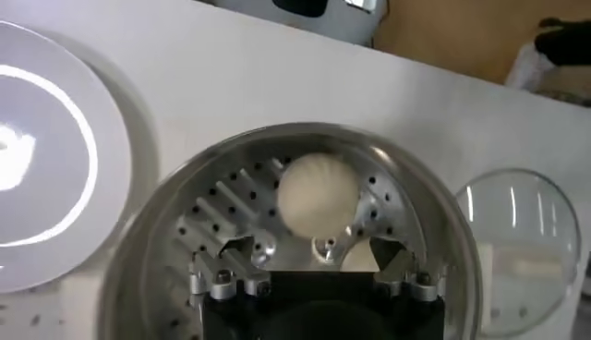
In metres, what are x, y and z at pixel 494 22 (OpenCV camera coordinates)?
(0.843, -0.640, 1.291)

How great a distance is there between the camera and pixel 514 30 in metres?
1.314

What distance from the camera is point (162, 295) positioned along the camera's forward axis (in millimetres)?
280

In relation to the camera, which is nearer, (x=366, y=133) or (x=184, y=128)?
(x=366, y=133)

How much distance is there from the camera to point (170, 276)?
280 millimetres

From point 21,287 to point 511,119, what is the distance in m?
0.748

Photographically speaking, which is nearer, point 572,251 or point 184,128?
point 184,128

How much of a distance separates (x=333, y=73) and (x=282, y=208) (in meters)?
0.257

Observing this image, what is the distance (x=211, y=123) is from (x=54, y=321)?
33.6 centimetres

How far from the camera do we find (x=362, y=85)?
452mm

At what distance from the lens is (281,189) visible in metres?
0.269

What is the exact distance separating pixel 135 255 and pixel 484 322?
0.554 m

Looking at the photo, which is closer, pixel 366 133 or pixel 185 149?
pixel 366 133

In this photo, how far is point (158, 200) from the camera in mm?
210

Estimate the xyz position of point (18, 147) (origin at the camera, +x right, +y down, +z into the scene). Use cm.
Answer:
(-35.0, -3.0, 37.4)

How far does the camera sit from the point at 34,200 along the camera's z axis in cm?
38.1

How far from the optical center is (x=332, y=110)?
0.444 metres

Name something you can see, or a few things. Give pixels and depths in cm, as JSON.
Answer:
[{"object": "plate", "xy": [46, 185], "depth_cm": 38.2}, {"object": "baozi", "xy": [319, 194], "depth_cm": 25.2}]
